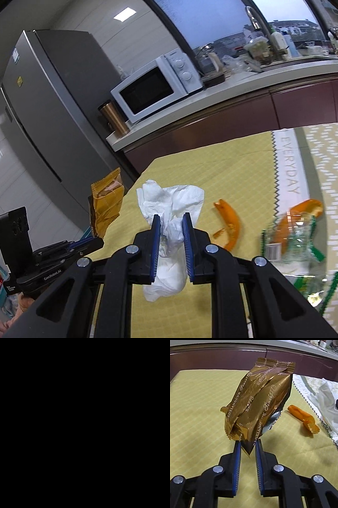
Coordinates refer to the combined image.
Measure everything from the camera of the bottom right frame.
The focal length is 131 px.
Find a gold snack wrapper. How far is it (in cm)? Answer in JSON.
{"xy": [259, 403], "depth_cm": 11.8}
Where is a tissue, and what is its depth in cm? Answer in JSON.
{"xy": [329, 405], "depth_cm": 16.3}
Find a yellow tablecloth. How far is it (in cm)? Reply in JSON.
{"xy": [194, 409], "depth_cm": 24.3}
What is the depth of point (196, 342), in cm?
48.7
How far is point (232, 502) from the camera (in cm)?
13.0
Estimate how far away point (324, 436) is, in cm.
24.7
